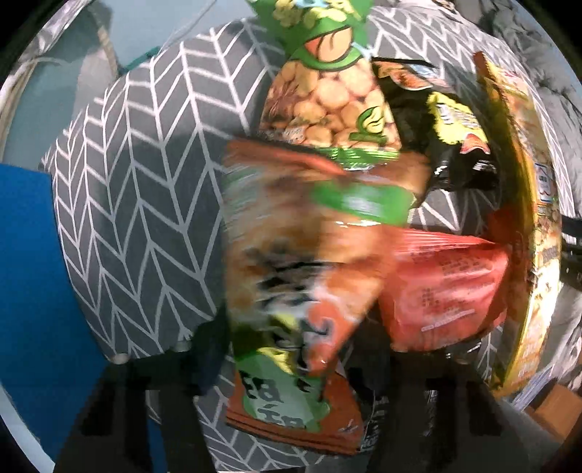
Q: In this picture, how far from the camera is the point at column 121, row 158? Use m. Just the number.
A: 0.087
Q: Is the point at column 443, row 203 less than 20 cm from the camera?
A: Yep
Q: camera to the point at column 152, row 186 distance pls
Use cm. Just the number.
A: 8.8
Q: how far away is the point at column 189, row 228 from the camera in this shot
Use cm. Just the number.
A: 8.9
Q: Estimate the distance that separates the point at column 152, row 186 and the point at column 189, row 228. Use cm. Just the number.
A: 3.0
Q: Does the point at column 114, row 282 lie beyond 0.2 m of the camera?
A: Nope
